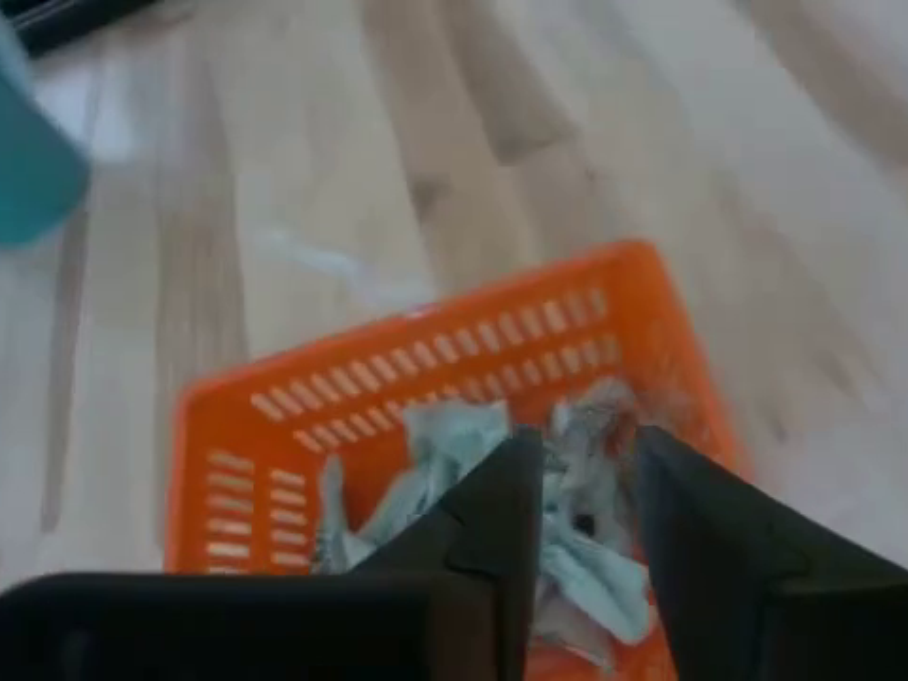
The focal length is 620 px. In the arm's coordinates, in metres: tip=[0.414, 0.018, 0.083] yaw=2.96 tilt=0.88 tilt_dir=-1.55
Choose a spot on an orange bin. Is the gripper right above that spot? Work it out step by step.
Orange bin: at (579, 320)
Spot straight below the gripper: (627, 537)
Error right in the image ≈ -0.009 m
Error up in the image ≈ 0.063 m
Image right, in the arm's axes = (cos(yaw), sin(yaw)) = (cos(2.96), sin(2.96)) = (-0.984, 0.181)
Image up, in the arm's axes = (-sin(yaw), cos(yaw)) = (-0.181, -0.984)
Move = error right × image right + error up × image up = -0.009 × (-0.984, 0.181) + 0.063 × (-0.181, -0.984) = (-0.003, -0.064) m
Target = tip + move = (0.414, 0.018) + (-0.003, -0.064) = (0.411, -0.046) m
Distance to move = √((-0.003)² + (-0.064)²) = 0.064 m
Lined up (within 0.02 m)? 0.064 ≥ 0.02, so no
